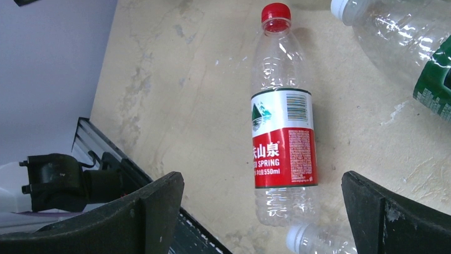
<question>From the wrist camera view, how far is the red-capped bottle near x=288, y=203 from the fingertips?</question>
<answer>9.7 cm away.</answer>
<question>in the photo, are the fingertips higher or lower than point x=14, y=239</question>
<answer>In the photo, the fingertips appear higher than point x=14, y=239.</answer>
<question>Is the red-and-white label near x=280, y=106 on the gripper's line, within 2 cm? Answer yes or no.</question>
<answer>no</answer>
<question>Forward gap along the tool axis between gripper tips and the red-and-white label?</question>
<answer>The red-and-white label is 10.3 cm ahead.</answer>
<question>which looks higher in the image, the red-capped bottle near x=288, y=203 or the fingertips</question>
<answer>The fingertips are higher in the image.</answer>
